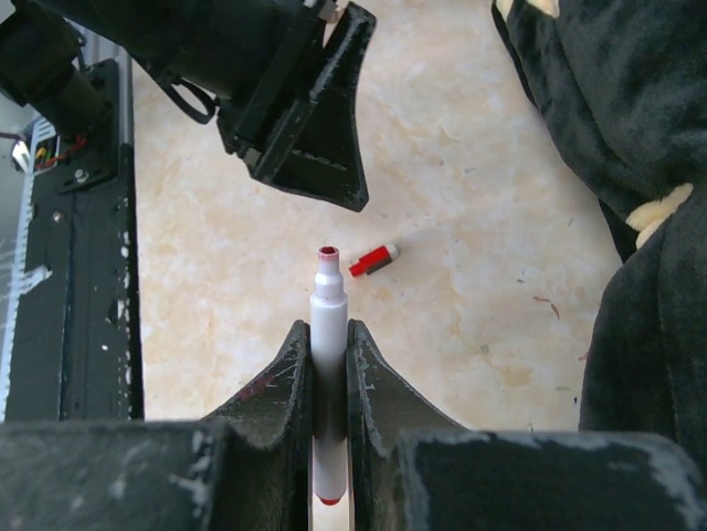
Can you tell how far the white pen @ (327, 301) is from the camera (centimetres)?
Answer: Close to 10.7 centimetres.
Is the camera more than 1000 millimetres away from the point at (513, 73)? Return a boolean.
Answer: false
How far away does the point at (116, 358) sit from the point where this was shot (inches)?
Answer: Its depth is about 15.7 inches.
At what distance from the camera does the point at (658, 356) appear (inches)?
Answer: It's roughly 8.5 inches from the lens.
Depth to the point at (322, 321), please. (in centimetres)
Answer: Approximately 11.0 centimetres.
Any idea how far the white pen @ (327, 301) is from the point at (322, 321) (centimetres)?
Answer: They're about 0.6 centimetres apart.
